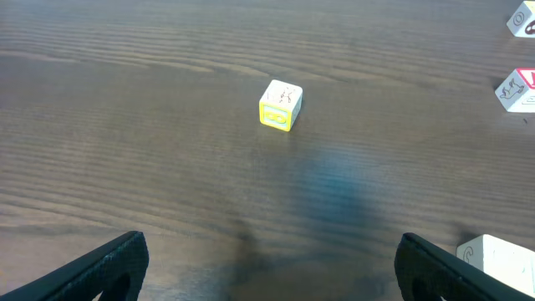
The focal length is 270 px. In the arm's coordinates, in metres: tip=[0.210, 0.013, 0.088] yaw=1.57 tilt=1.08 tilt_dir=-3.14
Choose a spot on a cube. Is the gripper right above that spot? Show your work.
Cube: pixel (281, 99)
Going straight down, the gripper lands at: (266, 292)
Error right in the picture ≈ 0.010 m
Error up in the picture ≈ 0.146 m
Picture right, in the arm's axes = (cos(yaw), sin(yaw)) = (cos(1.57), sin(1.57)) = (0.001, 1.000)
Picture up, in the arm's axes = (-sin(yaw), cos(yaw)) = (-1.000, 0.001)
Move = error right · picture right + error up · picture up = 0.010 · (0.001, 1.000) + 0.146 · (-1.000, 0.001) = (-0.146, 0.010) m
Target = tip + move = (0.210, 0.013) + (-0.146, 0.010) = (0.064, 0.023) m
Distance to move = √((-0.146)² + 0.010²) = 0.146 m
Lined up (within 0.02 m)? 0.146 ≥ 0.02, so no
